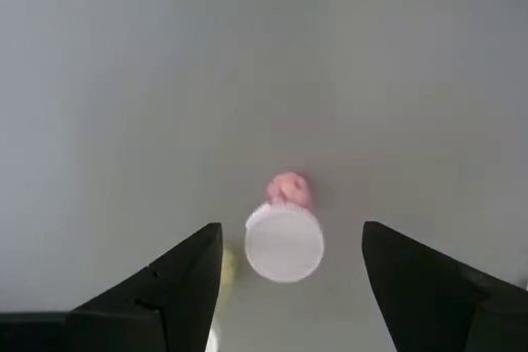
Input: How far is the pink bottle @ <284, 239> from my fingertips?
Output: Estimated at 0.6 cm.
